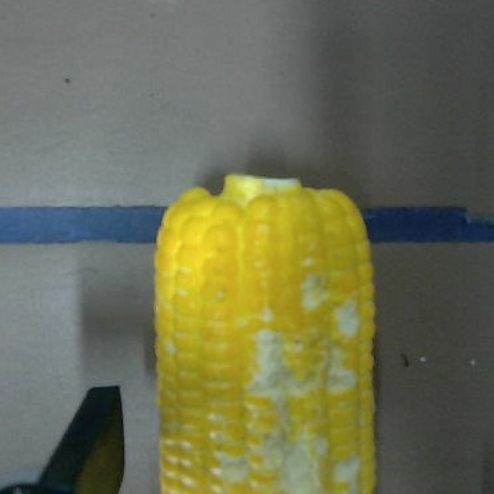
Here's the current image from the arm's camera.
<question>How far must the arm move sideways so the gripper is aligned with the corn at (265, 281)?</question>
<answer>1.1 centimetres left</answer>
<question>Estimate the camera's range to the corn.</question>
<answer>13.0 centimetres</answer>
